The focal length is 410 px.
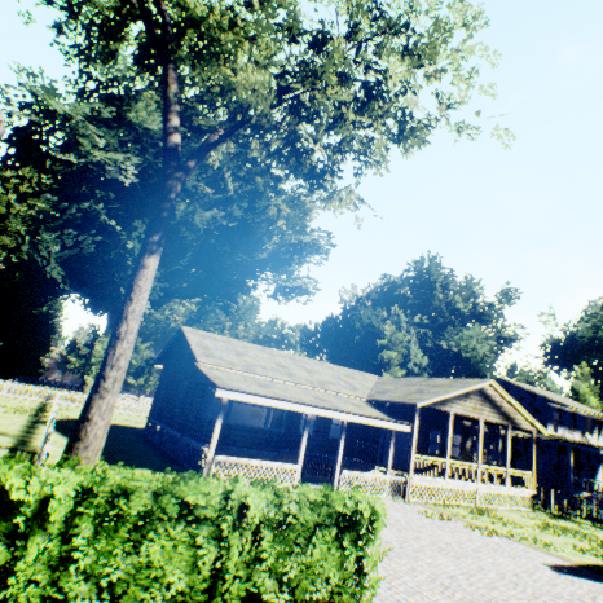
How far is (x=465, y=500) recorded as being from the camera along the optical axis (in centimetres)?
2255

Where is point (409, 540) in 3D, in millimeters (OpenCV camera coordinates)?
(3422, 7293, 13296)

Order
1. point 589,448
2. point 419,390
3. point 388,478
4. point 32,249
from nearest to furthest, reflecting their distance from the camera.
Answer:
point 388,478 < point 419,390 < point 589,448 < point 32,249

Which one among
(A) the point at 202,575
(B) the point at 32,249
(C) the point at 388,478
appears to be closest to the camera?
(A) the point at 202,575

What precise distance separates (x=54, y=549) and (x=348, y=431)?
69.1ft

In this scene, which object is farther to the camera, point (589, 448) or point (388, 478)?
point (589, 448)

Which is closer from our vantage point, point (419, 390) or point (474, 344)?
point (419, 390)

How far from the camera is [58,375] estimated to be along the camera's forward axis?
86.1m

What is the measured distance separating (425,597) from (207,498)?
5.47 metres

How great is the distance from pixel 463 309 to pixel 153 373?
4522cm

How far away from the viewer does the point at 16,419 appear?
2553 cm

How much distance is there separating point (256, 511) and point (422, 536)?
964 centimetres

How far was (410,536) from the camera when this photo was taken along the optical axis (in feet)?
45.3

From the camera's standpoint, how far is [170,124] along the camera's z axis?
1204cm

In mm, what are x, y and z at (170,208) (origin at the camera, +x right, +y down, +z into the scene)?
(-3406, -2498, 11159)

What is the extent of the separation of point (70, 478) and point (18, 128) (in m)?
41.8

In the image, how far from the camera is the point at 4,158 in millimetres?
40446

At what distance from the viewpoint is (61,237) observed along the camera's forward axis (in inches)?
1563

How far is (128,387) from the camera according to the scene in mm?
75175

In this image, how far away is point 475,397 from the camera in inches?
939

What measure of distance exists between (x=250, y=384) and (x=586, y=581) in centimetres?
1355

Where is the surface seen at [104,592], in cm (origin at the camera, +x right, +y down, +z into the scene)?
(-258, 383, 626)
